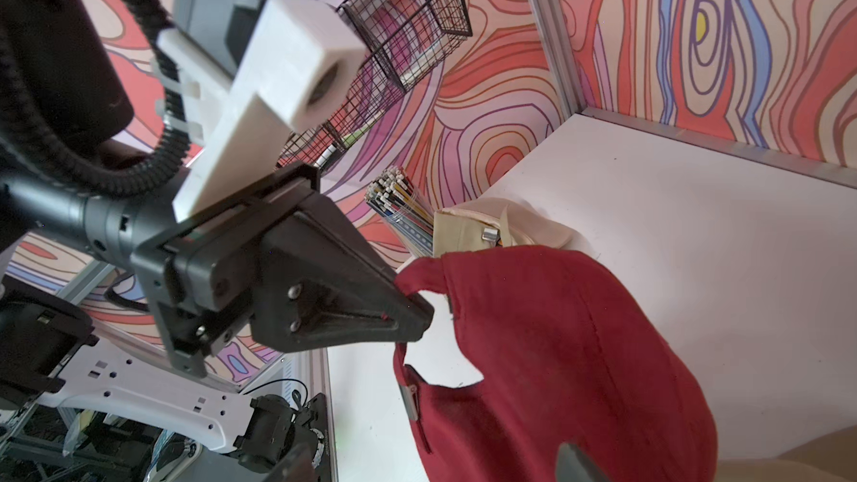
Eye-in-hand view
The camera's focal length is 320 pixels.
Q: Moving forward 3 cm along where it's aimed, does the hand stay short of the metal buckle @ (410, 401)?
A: yes
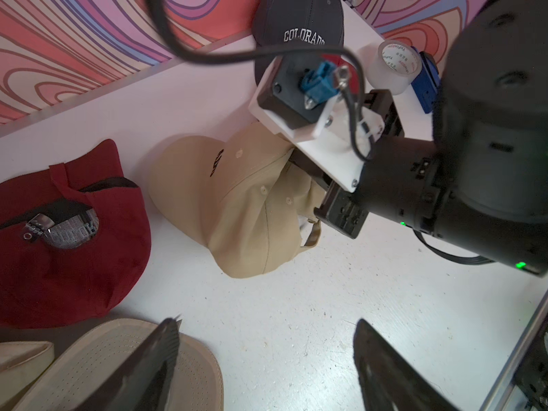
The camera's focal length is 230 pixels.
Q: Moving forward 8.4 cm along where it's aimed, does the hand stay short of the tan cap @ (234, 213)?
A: yes
